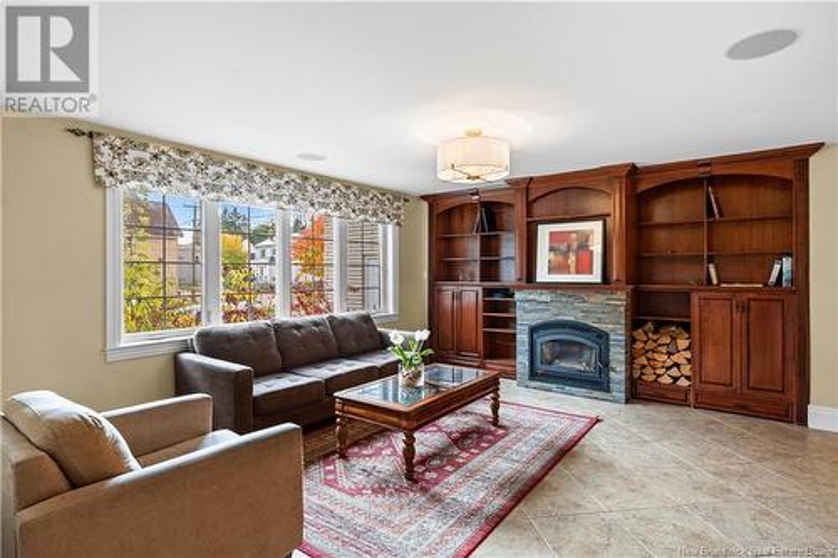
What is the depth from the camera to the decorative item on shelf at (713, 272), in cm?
423.4
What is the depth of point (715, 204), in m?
4.234
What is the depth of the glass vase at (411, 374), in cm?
327.5
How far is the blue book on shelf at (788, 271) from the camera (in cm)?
381.4
